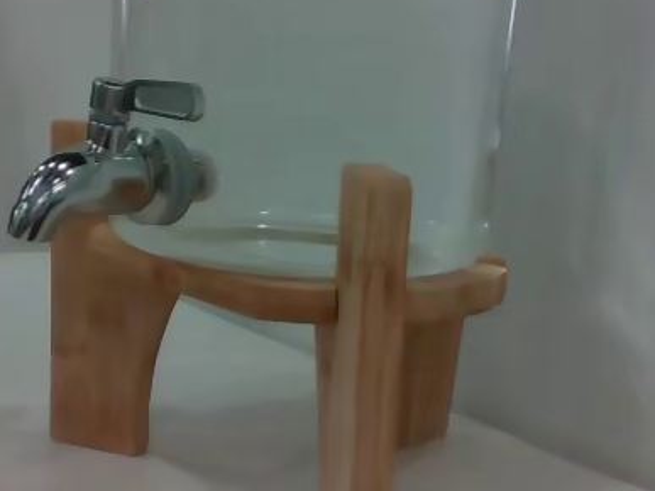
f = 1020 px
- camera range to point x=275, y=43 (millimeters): 339
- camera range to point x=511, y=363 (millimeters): 520
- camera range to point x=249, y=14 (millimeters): 337
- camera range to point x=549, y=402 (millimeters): 504
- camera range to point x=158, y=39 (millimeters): 350
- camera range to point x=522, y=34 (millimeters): 498
